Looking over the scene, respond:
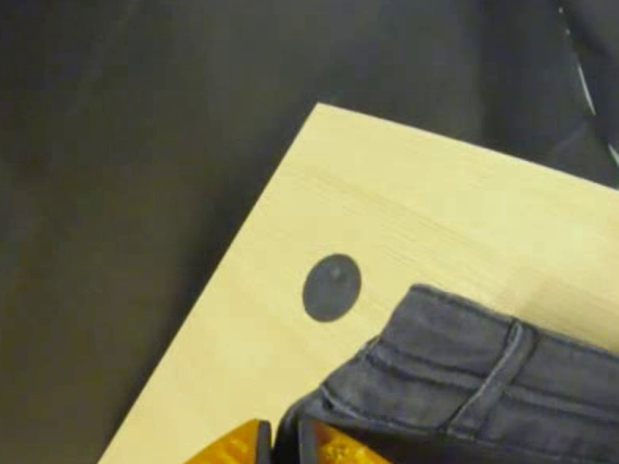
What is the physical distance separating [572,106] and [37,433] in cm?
89.0

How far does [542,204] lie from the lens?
275 millimetres

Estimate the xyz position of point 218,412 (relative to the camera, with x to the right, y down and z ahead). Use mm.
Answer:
(-75, 174, 403)

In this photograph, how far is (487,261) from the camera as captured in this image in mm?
289

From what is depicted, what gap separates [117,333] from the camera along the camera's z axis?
45.9cm

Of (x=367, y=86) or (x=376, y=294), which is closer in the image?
(x=376, y=294)

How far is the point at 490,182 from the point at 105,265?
324 mm

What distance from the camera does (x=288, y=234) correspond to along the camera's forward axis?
43.1 cm

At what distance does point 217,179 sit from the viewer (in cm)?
46.7

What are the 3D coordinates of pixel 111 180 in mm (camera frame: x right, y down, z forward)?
(-165, -48, 400)

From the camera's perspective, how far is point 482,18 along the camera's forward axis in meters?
0.503

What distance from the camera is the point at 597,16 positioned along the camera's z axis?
22.62 inches

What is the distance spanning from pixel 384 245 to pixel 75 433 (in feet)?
1.319

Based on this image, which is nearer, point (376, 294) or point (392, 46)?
point (376, 294)

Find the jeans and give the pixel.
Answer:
[517,409]

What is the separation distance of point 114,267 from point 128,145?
12.4 centimetres

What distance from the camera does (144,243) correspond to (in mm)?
442
